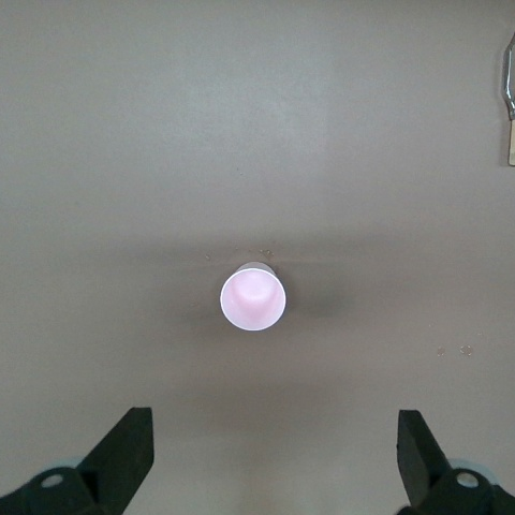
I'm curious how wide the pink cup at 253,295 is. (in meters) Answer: ~0.077 meters
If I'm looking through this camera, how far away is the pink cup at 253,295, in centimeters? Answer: ~51.9 centimeters
